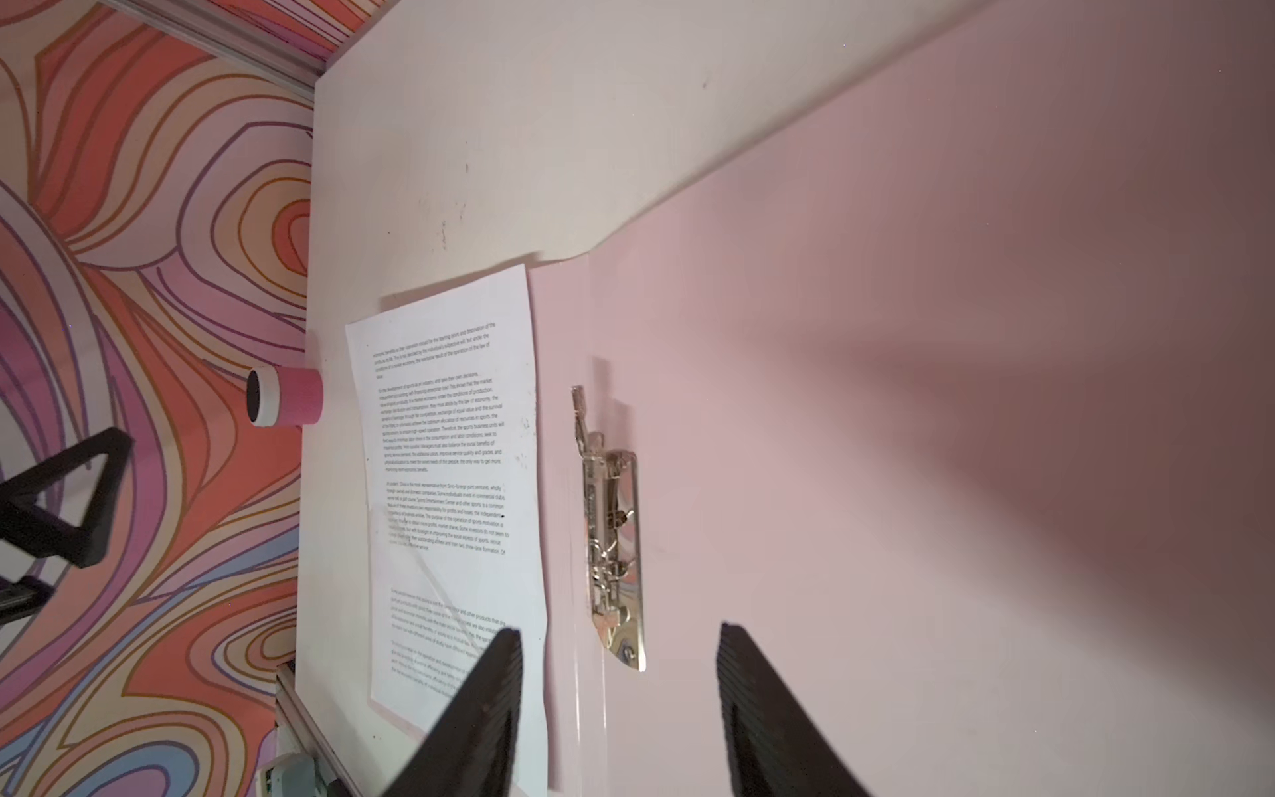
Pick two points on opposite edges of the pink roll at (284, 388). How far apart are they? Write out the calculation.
Real size ≈ 6.2 cm
Opposite edges: (284, 366), (284, 426)
Size in the image = 426 - 366 = 60 px
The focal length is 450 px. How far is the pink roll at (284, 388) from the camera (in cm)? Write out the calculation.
Distance from the camera = focal length × real size / size in the image = 450 × 6.2 / 60 = 46.5 cm
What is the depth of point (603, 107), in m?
0.247
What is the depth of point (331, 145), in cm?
50.3
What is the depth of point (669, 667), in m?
0.215
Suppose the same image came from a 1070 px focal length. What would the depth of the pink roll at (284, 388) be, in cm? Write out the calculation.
Distance from the camera = focal length × real size / size in the image = 1070 × 6.2 / 60 = 110.6 cm
